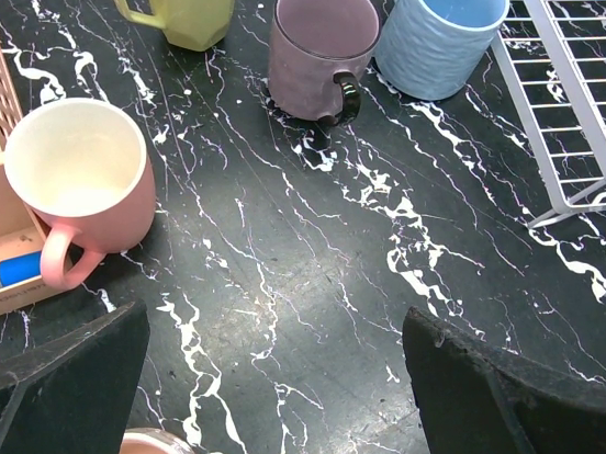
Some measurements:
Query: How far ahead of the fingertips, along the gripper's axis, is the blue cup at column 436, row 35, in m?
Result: 0.307 m
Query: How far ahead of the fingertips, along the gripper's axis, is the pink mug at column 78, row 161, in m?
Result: 0.165 m
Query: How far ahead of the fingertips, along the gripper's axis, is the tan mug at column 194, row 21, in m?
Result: 0.321 m
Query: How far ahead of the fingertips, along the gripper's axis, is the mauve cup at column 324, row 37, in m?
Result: 0.318 m
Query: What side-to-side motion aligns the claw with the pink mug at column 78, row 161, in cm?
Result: 14.1 cm to the left
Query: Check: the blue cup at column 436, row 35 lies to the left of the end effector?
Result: no
